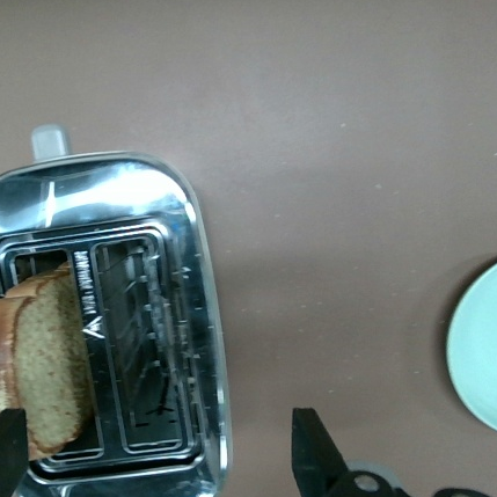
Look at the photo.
> Suppose you stand behind the camera facing the same way. Which shoulder, right or left, is the bread slice at x=35, y=350 closer to?
left
> To make the centring error on the bread slice at x=35, y=350 worse, should the camera be rotated left or right?
right
